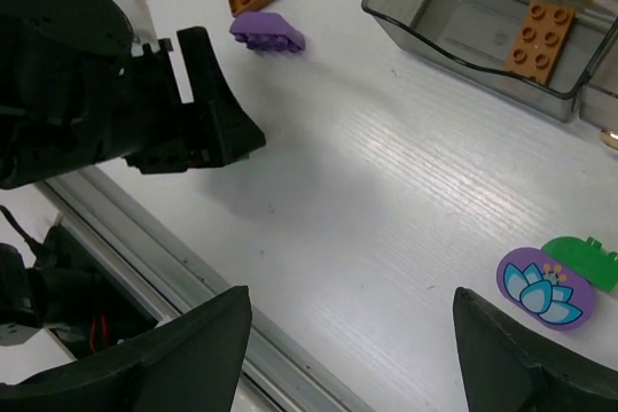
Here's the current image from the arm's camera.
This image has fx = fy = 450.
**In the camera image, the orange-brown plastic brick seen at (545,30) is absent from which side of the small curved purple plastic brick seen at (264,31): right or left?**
left

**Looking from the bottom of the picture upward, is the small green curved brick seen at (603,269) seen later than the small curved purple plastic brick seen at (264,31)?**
no

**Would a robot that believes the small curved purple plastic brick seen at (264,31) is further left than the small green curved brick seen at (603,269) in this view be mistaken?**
no

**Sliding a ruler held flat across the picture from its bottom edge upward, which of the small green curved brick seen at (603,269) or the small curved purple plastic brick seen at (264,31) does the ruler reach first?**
the small green curved brick

